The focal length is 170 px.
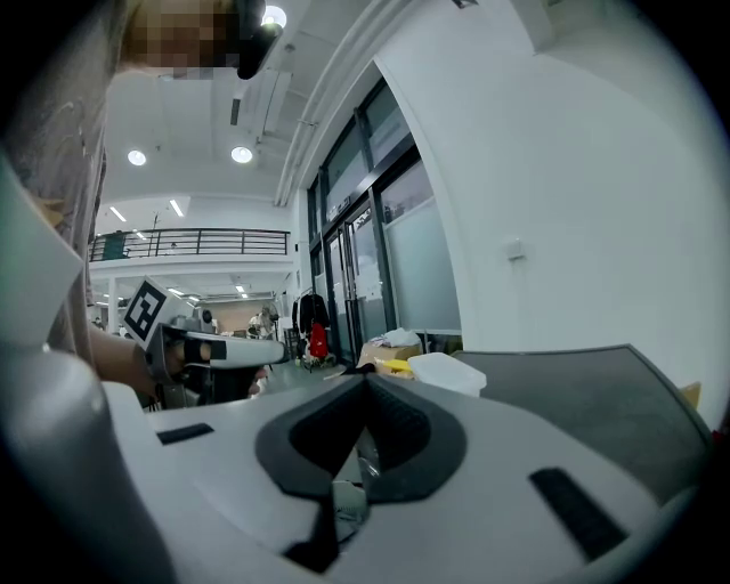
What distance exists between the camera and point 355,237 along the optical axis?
2564 millimetres

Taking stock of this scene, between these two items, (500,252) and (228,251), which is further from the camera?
(228,251)

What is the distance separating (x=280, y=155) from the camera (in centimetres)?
354.0

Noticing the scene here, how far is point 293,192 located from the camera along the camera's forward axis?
451.3cm

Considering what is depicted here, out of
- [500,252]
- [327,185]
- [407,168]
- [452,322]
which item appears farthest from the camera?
[327,185]

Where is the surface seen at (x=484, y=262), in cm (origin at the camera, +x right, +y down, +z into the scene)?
(65.8, -13.9, 83.2)

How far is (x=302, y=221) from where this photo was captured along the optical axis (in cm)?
414.9

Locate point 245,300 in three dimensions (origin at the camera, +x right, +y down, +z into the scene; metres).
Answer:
(-3.863, 0.407, 4.944)

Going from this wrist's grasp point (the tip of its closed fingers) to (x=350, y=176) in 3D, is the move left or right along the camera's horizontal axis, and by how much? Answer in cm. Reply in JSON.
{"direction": "left", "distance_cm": 23.3}

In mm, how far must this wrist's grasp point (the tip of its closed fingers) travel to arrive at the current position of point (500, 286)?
977

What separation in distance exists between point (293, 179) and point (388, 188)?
142.92 inches

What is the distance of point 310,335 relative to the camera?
2.907 m

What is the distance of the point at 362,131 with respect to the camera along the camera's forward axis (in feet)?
7.339

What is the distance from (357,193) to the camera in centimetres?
223.9

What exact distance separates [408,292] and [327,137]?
3.582m

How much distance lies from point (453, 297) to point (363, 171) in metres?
2.244

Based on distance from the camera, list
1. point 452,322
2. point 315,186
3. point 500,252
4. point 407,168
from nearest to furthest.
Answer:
1. point 500,252
2. point 452,322
3. point 407,168
4. point 315,186

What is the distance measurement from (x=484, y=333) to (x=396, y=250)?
1283mm

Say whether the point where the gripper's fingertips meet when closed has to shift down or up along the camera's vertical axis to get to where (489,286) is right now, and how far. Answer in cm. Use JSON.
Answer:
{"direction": "up", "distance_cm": 6.0}

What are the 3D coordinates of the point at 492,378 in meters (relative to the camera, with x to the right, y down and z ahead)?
(0.349, 0.247, 0.376)

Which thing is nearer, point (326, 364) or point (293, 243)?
point (326, 364)

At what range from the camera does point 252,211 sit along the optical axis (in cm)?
429.9

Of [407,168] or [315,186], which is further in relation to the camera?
[315,186]

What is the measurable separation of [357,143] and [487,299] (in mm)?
3156

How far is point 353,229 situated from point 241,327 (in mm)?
4805

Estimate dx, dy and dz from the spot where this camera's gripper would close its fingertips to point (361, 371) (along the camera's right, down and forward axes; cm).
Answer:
(-2.5, 68.8, 133.4)

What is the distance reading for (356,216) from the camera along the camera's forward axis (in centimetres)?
248.6
